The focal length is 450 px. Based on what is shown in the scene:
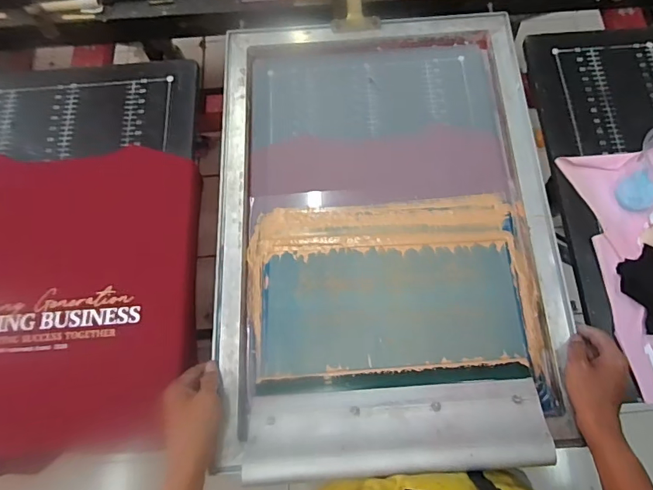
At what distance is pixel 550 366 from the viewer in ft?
1.816

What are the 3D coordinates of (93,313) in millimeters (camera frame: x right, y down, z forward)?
(-315, 94, 657)

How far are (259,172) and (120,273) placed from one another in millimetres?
246

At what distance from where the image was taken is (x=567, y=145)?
0.659 m

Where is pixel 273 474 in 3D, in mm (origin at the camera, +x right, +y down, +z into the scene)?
(-56, 255, 511)

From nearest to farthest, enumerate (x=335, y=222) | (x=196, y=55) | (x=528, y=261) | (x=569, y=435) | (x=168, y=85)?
(x=569, y=435) → (x=528, y=261) → (x=335, y=222) → (x=168, y=85) → (x=196, y=55)

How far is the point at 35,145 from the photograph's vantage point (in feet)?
2.503

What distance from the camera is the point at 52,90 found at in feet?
2.587

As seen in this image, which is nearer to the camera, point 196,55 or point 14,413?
point 14,413

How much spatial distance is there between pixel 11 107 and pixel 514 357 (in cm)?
86.6

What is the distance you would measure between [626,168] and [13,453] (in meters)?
0.926

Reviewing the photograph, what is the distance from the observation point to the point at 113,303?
25.94 inches

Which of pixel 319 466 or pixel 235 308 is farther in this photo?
pixel 235 308

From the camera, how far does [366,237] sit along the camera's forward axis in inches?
25.47

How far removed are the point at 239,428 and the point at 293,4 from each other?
67.2cm

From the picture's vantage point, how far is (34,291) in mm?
674

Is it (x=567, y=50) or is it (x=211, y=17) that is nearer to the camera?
(x=567, y=50)

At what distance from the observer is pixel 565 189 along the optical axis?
0.631 metres

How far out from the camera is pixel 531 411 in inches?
20.08

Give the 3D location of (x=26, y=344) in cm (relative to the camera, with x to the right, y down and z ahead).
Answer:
(-39.6, 13.2, 64.8)

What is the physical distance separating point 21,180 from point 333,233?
491mm

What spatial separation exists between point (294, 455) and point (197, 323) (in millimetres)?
261

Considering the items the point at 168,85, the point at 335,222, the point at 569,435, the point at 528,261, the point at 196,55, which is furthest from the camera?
the point at 196,55
